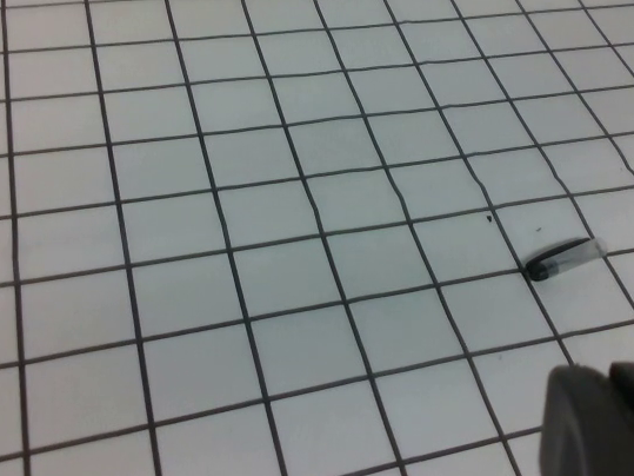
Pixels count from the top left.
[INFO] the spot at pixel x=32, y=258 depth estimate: 407 millimeters
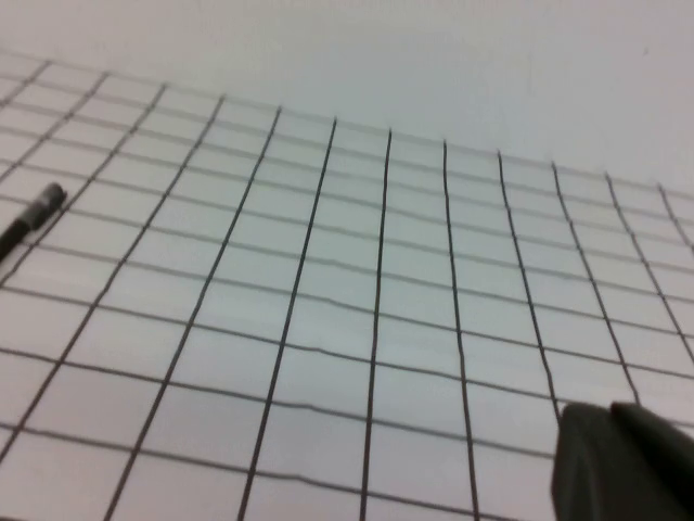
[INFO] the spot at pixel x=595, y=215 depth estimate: 514 millimeters
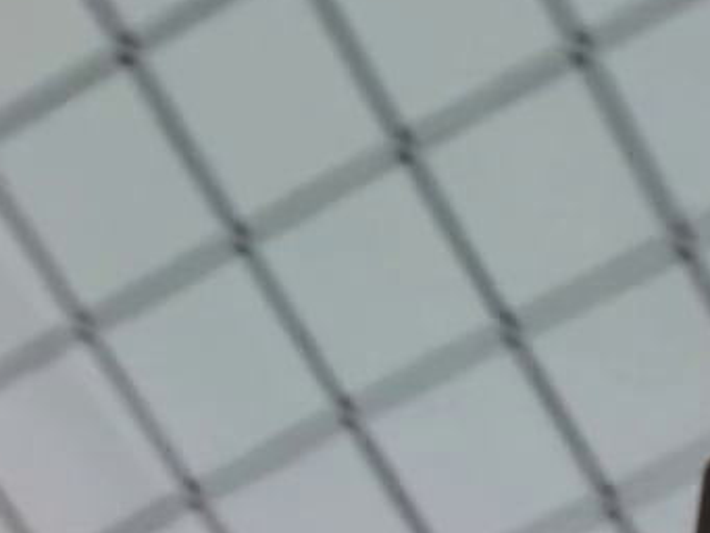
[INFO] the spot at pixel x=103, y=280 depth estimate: 275 millimeters
